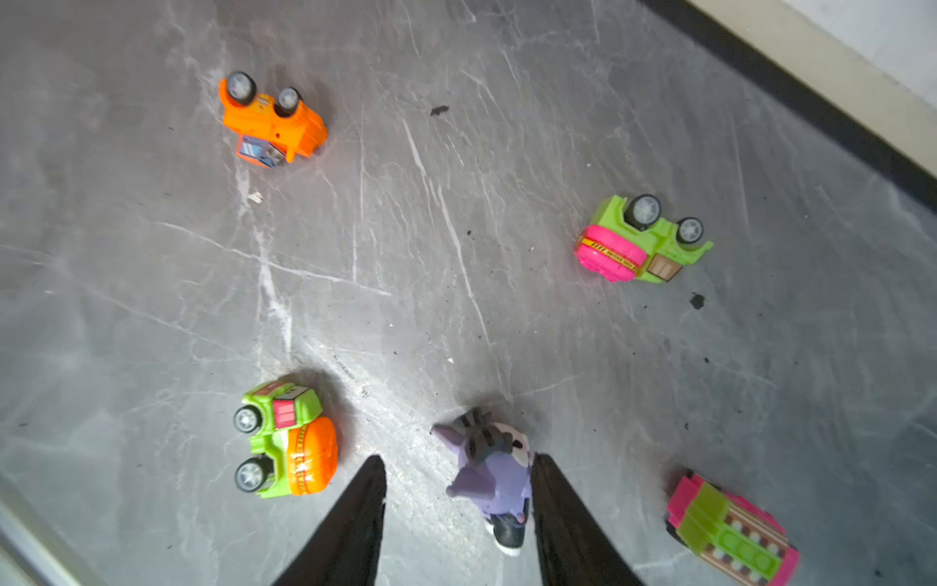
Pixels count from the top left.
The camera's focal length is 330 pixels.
Query: How far should I advance the hand so its fingertips are level with the pink drum at [611, 255] in cm? Digits only.
Result: 7.6
Query: How far should I advance the hand so its fingertips are level with the pink-and-green block truck at [730, 528] in cm? Digits only.
Result: 1.3
Query: Operator question: how far should I jog the arm left/right and up/down to center on the pink-and-green block truck at [730, 528] in cm? Digits only. Use signs: + is right and up.
Result: +11.0, -5.3
Query: How far laterally do the gripper fingers have to travel to be aligned with the pink drum at [611, 255] in cm? Digits only. Positive means right.
Result: +7.2
